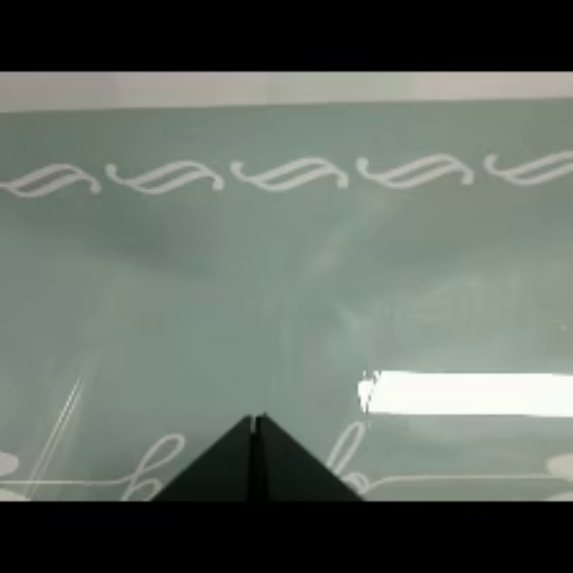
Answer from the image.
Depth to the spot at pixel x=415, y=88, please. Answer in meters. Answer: Around 0.168 m
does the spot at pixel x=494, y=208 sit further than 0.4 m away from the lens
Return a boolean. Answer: False
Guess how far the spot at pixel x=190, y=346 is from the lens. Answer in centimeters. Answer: Around 20.9 cm
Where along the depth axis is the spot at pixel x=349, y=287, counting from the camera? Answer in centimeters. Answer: Around 19.7 cm
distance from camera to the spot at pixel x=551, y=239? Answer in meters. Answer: Around 0.187 m
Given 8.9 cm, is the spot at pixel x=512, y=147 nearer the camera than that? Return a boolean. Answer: False
